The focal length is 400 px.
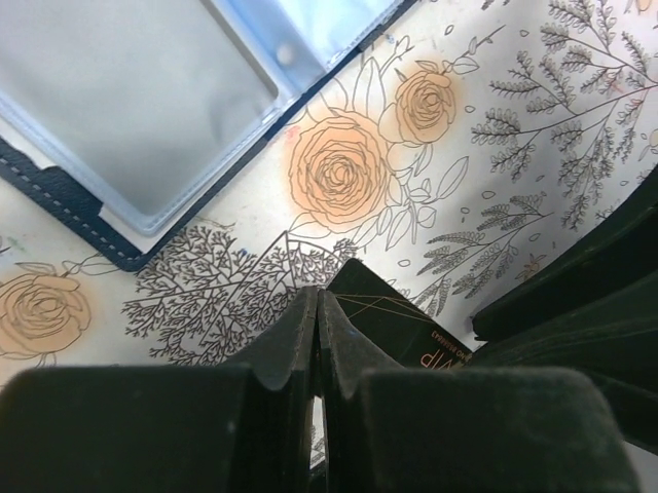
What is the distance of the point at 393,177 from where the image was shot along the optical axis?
0.152 metres

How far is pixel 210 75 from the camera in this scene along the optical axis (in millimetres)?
111

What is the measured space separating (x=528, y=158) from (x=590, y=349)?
0.087 m

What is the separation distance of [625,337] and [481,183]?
78mm

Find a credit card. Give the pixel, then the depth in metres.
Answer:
(396, 320), 0.168 metres

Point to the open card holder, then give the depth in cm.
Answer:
(154,123), 10.9 cm

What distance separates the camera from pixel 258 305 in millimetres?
145

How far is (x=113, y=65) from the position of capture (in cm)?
10.2

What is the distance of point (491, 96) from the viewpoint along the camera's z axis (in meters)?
0.159

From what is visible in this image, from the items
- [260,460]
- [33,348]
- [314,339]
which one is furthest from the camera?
[33,348]

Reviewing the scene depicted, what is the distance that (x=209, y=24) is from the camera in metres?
0.109

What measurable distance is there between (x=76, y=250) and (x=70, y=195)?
0.068 ft

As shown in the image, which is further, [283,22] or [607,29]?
[607,29]

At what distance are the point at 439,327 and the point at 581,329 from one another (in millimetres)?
63

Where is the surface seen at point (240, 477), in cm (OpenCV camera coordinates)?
(-0.6, 1.7, 3.0)

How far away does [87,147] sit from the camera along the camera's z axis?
0.105 m

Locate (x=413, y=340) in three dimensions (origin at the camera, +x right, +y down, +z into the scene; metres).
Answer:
(0.040, 0.039, 0.174)

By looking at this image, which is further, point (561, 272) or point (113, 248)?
point (561, 272)

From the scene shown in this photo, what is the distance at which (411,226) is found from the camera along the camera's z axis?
16.0 cm
